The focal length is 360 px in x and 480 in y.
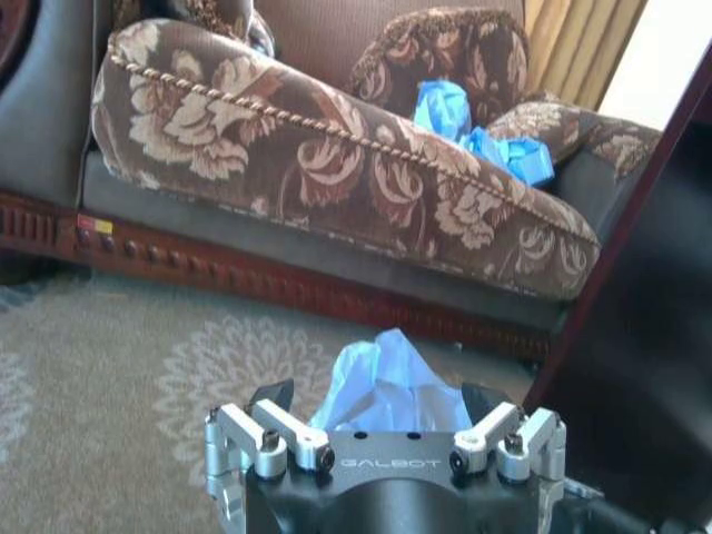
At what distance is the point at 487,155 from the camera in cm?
110.3

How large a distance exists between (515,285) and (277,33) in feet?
3.498

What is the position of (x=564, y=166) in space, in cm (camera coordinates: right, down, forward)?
(70.2, -27.1, 124.9)

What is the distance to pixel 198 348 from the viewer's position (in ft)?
2.567

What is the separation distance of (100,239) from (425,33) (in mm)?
1182

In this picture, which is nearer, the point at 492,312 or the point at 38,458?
the point at 38,458

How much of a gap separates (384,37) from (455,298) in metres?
0.775

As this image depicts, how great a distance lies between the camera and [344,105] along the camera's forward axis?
0.736 meters

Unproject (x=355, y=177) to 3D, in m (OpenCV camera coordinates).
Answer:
(-0.012, -0.144, 0.744)

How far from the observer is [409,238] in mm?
821

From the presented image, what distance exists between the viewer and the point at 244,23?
0.802m

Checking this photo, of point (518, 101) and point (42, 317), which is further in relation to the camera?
point (518, 101)

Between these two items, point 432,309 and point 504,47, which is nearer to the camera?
point 432,309

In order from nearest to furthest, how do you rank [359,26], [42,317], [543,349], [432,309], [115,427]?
[115,427] < [42,317] < [432,309] < [543,349] < [359,26]

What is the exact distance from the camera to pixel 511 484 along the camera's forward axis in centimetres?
12.0

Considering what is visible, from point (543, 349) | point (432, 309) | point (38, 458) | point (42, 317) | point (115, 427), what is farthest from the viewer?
point (543, 349)

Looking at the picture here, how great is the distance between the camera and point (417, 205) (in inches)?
31.86

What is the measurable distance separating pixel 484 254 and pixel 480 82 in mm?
813

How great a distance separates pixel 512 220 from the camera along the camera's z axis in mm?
924

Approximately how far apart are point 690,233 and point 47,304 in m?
1.171

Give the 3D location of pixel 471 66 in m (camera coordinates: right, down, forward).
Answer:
(0.442, -0.619, 1.458)

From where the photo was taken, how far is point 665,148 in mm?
590

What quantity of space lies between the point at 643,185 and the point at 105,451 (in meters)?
0.936
